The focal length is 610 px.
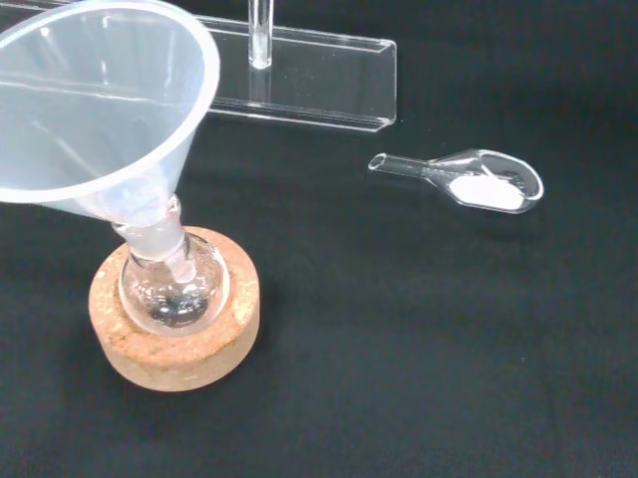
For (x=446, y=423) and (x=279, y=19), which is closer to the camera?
(x=446, y=423)

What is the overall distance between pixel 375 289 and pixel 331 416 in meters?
0.077

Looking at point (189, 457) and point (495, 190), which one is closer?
point (189, 457)

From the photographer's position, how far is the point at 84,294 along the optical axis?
1.043ft

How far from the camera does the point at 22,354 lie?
0.967 ft

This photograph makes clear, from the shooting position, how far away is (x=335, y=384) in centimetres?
30.2

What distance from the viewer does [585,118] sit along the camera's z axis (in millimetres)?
448

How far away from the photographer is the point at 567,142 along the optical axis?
0.430m

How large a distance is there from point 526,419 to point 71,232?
10.22 inches

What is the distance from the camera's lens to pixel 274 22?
481mm

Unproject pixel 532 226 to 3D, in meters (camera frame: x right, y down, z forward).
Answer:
(0.129, -0.008, 0.375)

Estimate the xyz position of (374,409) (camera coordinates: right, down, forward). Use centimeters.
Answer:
(2.5, 8.3, 29.6)

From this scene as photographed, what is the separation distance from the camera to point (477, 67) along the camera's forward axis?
1.549 ft

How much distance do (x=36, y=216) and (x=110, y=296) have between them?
0.100 metres

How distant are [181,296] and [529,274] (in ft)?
0.657

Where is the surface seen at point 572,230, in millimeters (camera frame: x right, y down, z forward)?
(154, -6, 377)

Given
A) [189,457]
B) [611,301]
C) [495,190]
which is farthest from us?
[495,190]

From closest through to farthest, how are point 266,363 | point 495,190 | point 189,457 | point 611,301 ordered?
point 189,457 → point 266,363 → point 611,301 → point 495,190

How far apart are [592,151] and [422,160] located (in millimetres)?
128

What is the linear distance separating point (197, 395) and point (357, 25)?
329 mm

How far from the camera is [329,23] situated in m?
0.489

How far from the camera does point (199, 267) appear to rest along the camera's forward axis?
273 mm

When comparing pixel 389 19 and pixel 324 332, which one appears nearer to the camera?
pixel 324 332
